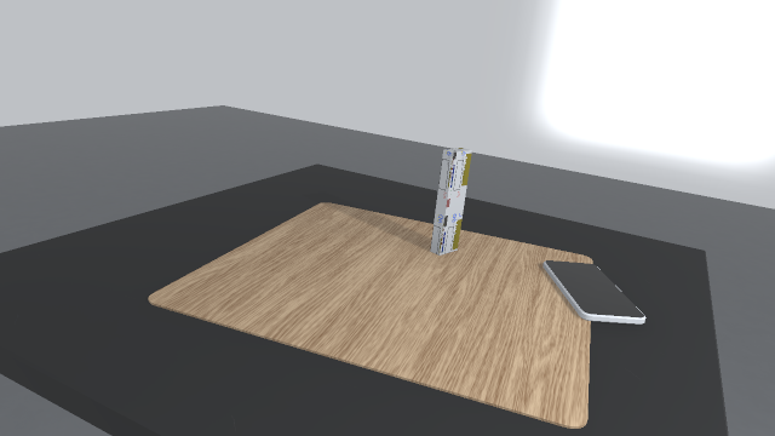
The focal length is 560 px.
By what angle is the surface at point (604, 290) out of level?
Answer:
0°
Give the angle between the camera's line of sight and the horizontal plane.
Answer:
18°
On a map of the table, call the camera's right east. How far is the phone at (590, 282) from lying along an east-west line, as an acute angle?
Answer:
88°
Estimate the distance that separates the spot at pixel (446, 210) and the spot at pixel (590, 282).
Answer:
19.6cm
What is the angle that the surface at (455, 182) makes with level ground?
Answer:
89°
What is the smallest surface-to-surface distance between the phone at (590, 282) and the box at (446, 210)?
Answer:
11.4cm
